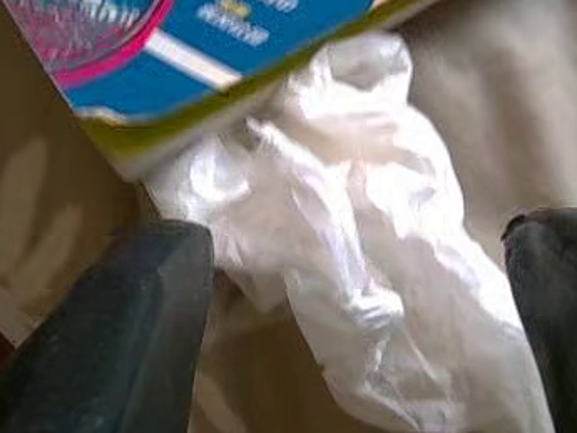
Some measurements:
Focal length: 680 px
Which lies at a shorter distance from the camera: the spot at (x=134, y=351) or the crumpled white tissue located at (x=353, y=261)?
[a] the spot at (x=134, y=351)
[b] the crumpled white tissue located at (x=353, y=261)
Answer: [a] the spot at (x=134, y=351)
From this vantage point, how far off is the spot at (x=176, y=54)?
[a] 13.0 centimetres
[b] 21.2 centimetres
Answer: [a] 13.0 centimetres
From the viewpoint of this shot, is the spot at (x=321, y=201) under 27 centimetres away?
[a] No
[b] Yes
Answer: [b] Yes
